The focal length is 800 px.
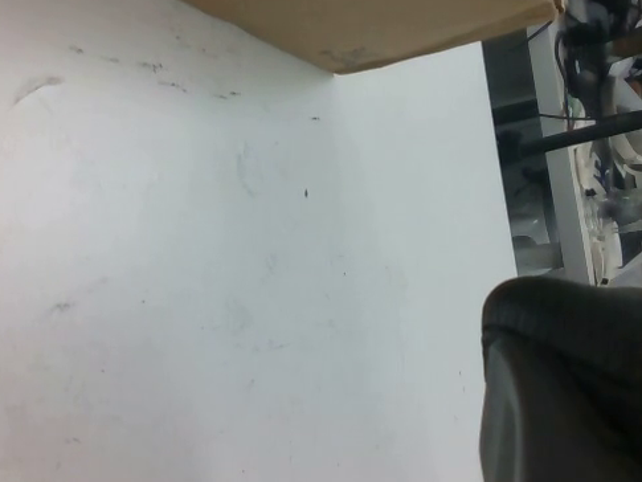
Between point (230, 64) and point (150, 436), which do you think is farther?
point (230, 64)

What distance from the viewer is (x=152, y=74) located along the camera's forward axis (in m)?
0.301

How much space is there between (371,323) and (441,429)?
0.107m

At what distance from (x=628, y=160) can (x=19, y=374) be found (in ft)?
4.814

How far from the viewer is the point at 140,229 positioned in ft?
0.921

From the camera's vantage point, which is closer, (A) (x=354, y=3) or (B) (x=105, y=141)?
(B) (x=105, y=141)

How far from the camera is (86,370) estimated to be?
248 millimetres

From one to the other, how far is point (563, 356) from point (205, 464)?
214mm

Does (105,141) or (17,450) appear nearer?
(17,450)

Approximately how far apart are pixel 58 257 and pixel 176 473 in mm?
87

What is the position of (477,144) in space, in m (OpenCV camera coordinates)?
(0.129, -0.079, 0.668)

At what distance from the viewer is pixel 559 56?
128.6 cm

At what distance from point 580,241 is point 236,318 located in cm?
96.7

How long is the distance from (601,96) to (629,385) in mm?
1514

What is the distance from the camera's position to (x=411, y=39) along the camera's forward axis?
1.302 ft

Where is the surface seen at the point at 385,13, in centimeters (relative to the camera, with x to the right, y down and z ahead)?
(2.9, -10.1, 35.9)

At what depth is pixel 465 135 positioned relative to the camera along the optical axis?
0.642m

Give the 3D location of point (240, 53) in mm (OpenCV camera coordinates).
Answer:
(-36, -84, 360)

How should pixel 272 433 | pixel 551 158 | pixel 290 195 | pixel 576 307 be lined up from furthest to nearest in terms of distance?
pixel 551 158 > pixel 290 195 > pixel 272 433 > pixel 576 307

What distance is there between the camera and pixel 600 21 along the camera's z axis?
1484 millimetres

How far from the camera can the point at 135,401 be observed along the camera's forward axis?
0.869 feet

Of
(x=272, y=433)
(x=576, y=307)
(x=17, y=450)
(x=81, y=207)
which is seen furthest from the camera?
(x=272, y=433)

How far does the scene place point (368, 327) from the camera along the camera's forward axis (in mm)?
432
